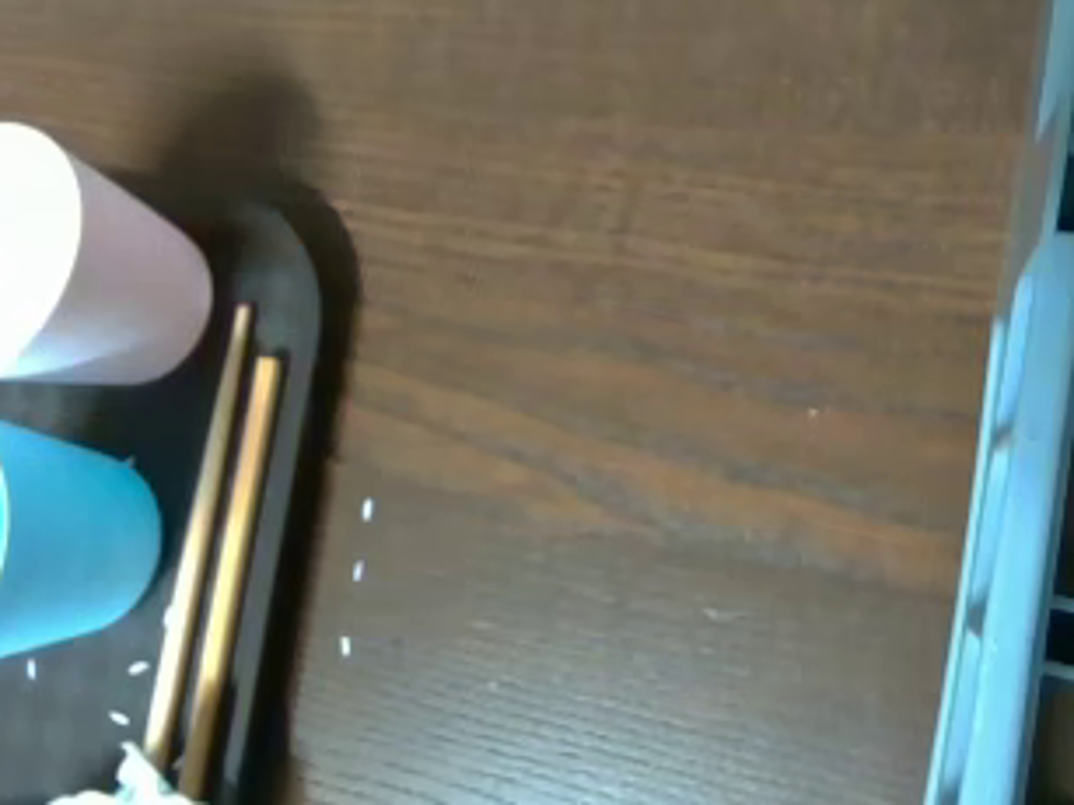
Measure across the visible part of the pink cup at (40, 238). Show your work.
Actual span ≈ 7.2 cm
Edges: (38, 378), (43, 133)
Span in pixels = √((43 − 38)² + (378 − 133)²) = 245 px
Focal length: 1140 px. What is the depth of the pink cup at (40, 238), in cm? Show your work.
Distance = focal length × actual span ÷ span in pixels = 1140 × 7.2 ÷ 245 = 33.5 cm
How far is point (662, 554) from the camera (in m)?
0.332
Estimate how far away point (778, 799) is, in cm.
30.6
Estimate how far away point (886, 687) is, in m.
0.304
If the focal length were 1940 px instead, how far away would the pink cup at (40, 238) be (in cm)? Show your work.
Distance = focal length × actual span ÷ span in pixels = 1940 × 7.2 ÷ 245 = 57.0 cm
